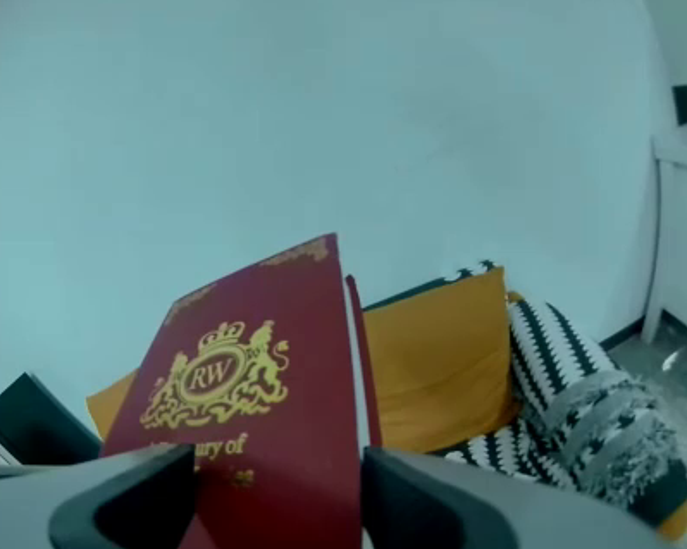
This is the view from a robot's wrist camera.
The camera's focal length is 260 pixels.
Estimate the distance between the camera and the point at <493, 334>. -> Looks like 55 centimeters.
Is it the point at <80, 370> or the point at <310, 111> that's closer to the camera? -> The point at <310, 111> is closer.
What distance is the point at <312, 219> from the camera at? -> That's 64 centimeters.
